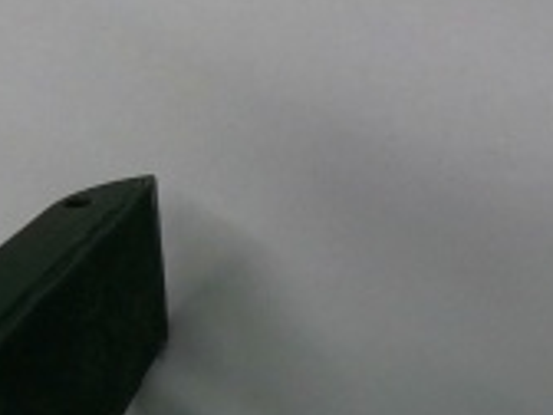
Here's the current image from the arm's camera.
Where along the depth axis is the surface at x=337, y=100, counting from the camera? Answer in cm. ~11.6 centimeters
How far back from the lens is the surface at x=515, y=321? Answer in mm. ~97 millimeters
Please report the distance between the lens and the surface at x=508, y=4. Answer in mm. ~119 millimeters
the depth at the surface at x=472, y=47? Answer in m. ~0.116 meters
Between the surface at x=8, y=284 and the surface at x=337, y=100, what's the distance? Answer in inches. ~2.5 inches
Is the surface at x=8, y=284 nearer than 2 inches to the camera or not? Nope
